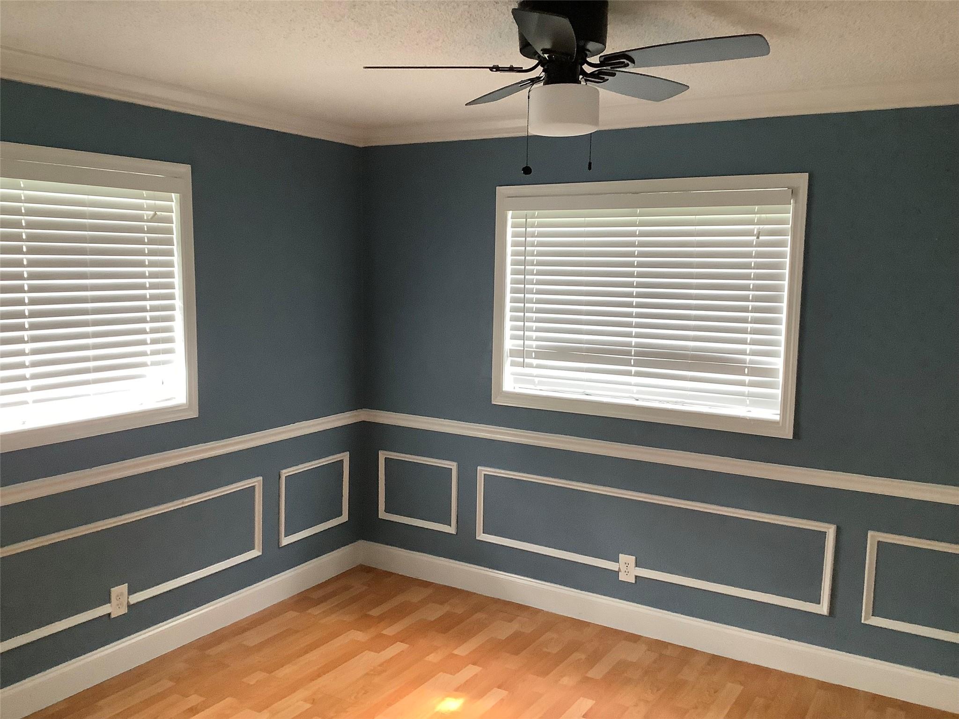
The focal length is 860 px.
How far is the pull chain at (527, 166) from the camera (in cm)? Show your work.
Endpoints: (528, 90), (528, 174)
Real span ≈ 22.5 cm
Apparent span = 174 - 90 = 84 px
Distance = focal length · real span / apparent span = 860 · 22.5 / 84 = 230.4 cm
